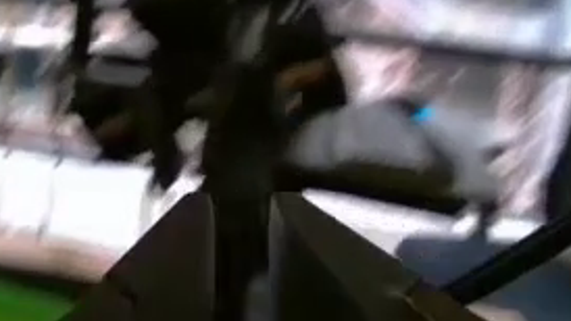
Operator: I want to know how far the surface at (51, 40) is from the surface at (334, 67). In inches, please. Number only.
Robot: 118.8
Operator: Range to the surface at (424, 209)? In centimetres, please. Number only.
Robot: 108.5
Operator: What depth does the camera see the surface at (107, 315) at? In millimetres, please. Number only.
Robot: 65
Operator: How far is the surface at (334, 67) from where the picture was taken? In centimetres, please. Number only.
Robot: 42.1
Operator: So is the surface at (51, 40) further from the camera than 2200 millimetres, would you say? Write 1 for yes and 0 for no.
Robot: 1
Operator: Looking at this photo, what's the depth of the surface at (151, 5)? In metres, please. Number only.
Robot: 0.410
